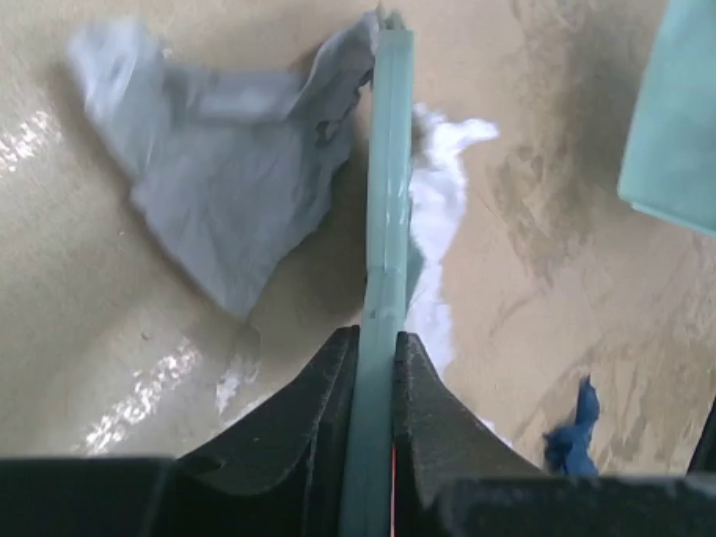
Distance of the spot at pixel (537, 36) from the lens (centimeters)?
The spot at pixel (537, 36) sits about 33.6 cm away.

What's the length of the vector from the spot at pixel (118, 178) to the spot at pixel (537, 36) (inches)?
Close to 9.7 in.

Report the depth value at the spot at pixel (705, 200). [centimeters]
Looks like 35.7 cm.

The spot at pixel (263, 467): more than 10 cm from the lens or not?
no

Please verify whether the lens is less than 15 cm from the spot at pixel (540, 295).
no

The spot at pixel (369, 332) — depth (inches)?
Roughly 5.2 in.

